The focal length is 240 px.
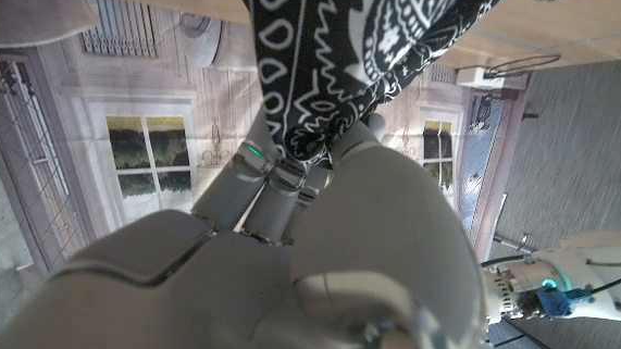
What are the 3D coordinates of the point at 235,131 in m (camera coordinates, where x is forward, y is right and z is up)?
(0.662, -0.198, 0.105)

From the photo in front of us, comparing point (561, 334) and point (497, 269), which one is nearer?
point (497, 269)

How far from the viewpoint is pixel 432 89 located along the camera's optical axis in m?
0.798

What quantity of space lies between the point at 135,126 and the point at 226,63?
26.3 centimetres

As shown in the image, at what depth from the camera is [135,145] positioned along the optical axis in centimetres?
62.4

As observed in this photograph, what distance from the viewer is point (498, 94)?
0.879 meters

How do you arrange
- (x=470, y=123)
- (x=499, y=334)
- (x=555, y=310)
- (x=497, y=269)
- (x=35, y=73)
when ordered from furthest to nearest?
(x=499, y=334) > (x=470, y=123) > (x=35, y=73) > (x=497, y=269) > (x=555, y=310)

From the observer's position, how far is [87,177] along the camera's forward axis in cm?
61.0

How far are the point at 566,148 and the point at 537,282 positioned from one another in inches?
66.26

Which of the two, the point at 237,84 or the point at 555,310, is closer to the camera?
the point at 555,310

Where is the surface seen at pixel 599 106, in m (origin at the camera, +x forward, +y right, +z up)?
(1.250, 1.542, 0.335)

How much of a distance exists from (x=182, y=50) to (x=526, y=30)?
74.1 centimetres

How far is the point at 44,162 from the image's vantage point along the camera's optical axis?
0.571m

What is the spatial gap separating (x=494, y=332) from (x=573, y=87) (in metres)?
1.521

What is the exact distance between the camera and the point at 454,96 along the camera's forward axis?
841mm

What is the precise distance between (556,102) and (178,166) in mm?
1985

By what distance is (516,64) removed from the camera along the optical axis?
2.247ft

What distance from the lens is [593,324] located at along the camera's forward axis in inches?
49.97

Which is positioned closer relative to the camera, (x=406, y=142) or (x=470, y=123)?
(x=406, y=142)

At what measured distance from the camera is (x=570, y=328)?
1.354m

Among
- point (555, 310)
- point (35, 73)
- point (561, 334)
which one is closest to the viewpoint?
point (555, 310)

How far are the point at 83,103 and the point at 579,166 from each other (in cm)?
217.5

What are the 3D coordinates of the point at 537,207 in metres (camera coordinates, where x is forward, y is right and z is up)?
(1.487, 1.462, -0.195)
